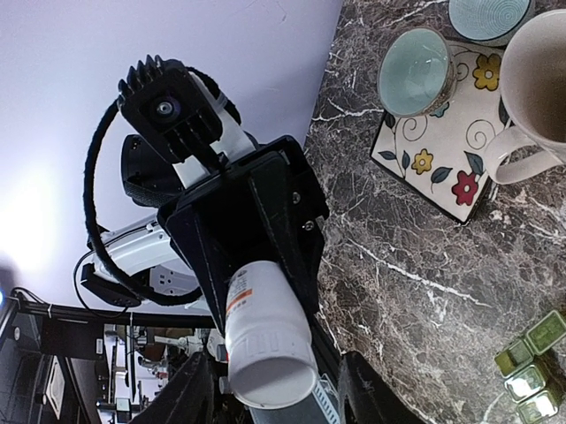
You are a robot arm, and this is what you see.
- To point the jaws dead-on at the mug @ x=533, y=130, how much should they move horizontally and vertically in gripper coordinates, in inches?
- 6.4 in to the right; 3.0 in up
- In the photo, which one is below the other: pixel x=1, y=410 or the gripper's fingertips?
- pixel x=1, y=410
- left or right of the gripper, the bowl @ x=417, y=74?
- right
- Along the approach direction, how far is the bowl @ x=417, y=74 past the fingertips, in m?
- about 0.313 m
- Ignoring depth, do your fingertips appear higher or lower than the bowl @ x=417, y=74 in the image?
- lower
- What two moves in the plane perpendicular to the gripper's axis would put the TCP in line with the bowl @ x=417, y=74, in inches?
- 7.1 in to the right; 4.1 in up
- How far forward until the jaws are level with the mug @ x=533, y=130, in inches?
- about 3.3 in
